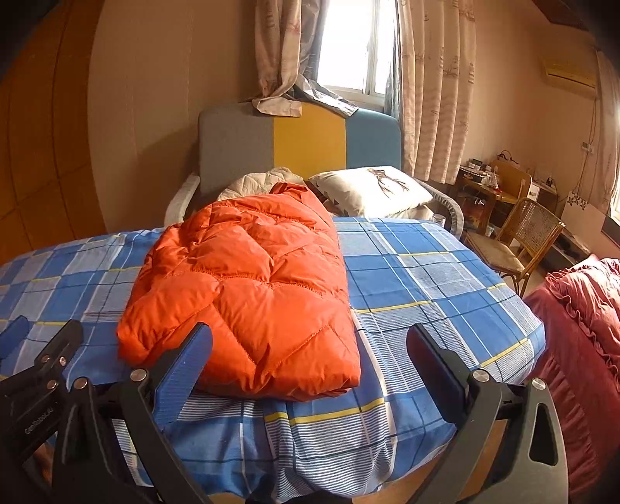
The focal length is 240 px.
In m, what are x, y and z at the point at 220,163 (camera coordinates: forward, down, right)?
(1.010, -0.453, -0.425)

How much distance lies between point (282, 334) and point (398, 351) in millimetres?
198

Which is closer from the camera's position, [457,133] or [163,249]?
[163,249]

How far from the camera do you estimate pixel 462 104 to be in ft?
3.652

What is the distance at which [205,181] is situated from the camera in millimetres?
1021

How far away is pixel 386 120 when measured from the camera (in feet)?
3.773

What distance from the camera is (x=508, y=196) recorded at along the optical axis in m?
1.258

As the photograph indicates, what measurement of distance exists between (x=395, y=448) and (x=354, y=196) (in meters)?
0.798

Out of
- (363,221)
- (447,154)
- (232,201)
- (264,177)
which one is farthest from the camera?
(447,154)

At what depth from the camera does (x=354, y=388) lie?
247 mm

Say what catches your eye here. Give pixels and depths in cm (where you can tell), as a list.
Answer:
- red ruffled cover (581, 310)
- cream quilt (256, 182): 92.6 cm
- white pillow (372, 190): 88.3 cm
- cane chair (519, 240)

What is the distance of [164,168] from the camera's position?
3.986 feet

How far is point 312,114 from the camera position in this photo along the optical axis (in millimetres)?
1037

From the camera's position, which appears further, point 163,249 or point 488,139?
point 488,139

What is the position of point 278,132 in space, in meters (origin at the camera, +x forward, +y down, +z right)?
(1.024, -0.607, -0.154)

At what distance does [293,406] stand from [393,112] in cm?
155.8

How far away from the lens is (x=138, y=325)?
0.488 ft

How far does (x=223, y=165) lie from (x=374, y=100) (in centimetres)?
105.5
